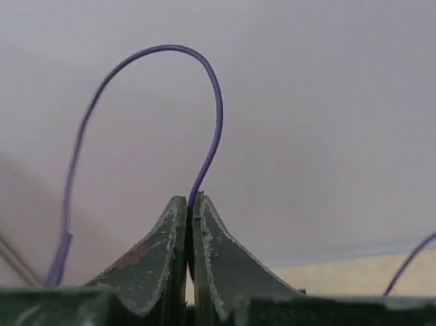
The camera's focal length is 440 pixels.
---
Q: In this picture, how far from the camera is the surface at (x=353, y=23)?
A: 61.0 cm
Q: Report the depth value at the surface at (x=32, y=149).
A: 87.1 cm
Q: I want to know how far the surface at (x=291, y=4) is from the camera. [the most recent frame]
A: 60.7 cm
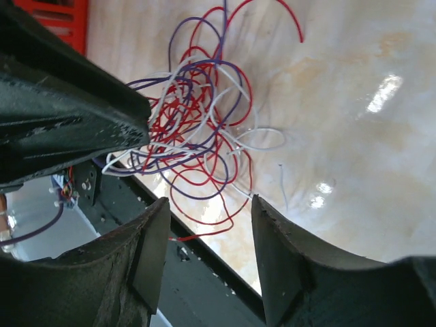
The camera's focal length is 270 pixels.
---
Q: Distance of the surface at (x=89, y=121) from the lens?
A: 12.4 cm
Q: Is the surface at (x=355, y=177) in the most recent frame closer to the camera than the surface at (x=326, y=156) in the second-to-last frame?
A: yes
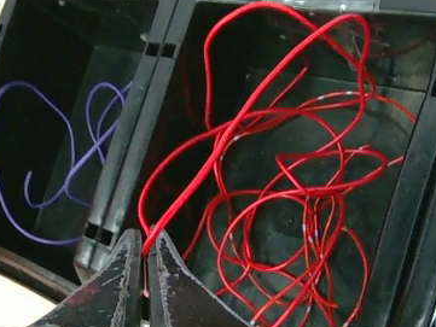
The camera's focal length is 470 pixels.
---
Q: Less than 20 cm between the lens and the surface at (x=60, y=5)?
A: no
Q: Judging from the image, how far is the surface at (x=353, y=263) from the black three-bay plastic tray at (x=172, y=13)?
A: 14.8 cm
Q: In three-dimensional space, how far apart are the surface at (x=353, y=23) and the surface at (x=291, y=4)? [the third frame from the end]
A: 9.0 cm
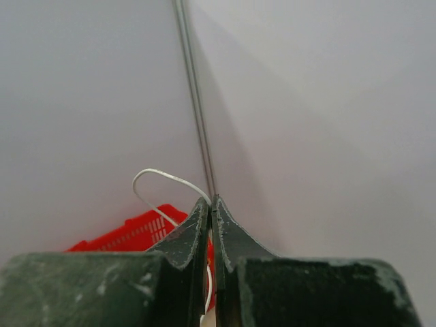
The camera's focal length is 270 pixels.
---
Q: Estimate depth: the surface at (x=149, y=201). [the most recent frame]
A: 94.9 cm
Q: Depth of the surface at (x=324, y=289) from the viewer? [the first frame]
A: 84.1 cm
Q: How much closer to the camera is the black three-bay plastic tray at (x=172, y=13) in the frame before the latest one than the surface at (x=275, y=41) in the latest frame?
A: 48.0 cm
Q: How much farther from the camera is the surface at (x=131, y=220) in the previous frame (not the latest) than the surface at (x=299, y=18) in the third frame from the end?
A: 4.4 cm
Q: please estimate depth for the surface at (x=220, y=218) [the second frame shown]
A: 24.5 cm
